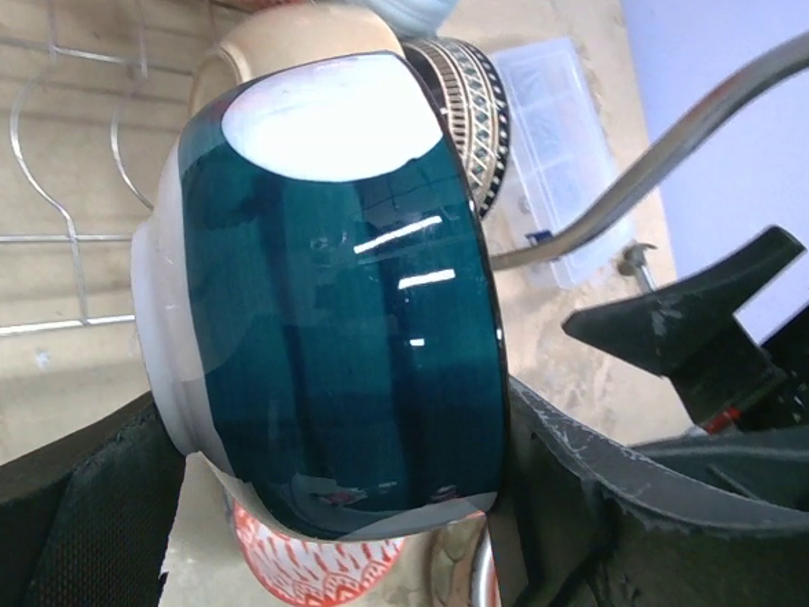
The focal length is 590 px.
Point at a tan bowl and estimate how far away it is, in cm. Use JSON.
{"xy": [288, 36], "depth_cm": 23.3}
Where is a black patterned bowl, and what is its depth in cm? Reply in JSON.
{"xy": [454, 69], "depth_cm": 28.2}
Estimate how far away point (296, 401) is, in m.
0.095
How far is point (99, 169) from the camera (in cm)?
29.8
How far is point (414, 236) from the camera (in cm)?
9.7
